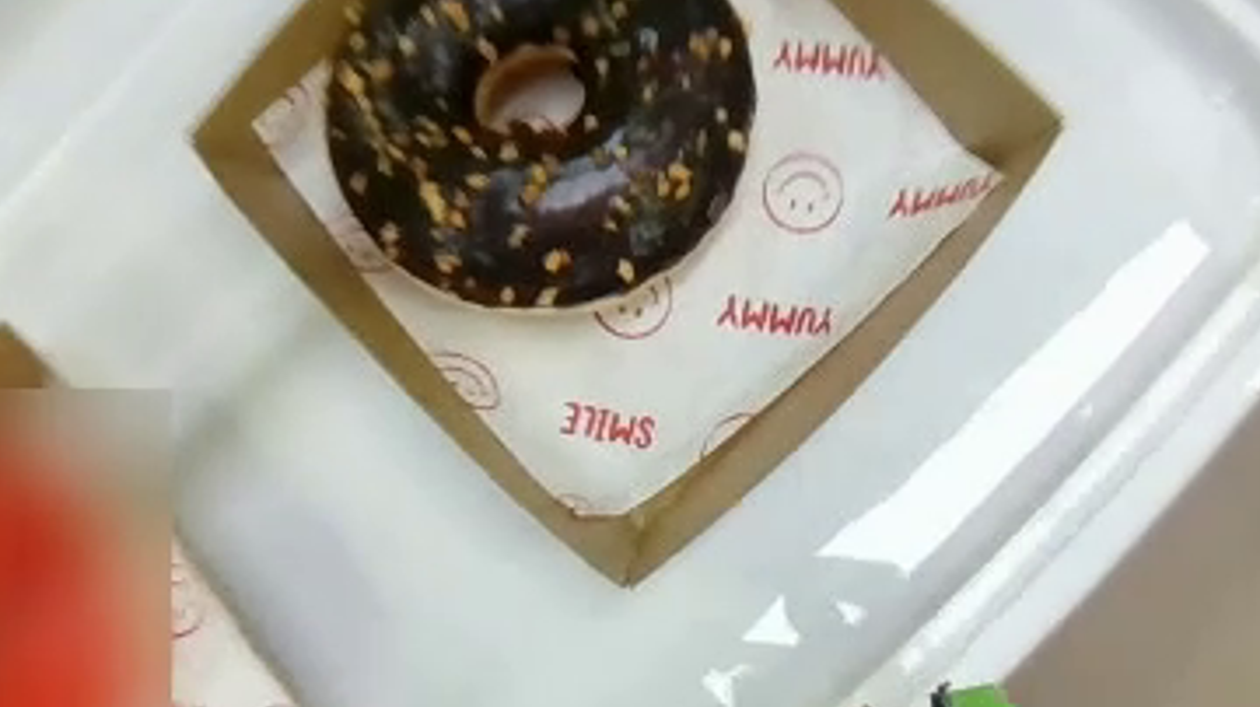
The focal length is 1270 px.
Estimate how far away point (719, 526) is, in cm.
26.5
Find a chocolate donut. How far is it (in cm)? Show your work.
Location: (526, 215)
Edges: (330, 106), (754, 106)
Span in pixels = 754 − 330 = 424 px
True span ≈ 8.9 cm
Depth = focal length × true span ÷ span in pixels = 1270 × 8.9 ÷ 424 = 26.7 cm
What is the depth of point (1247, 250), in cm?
23.8
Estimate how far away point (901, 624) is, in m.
0.247
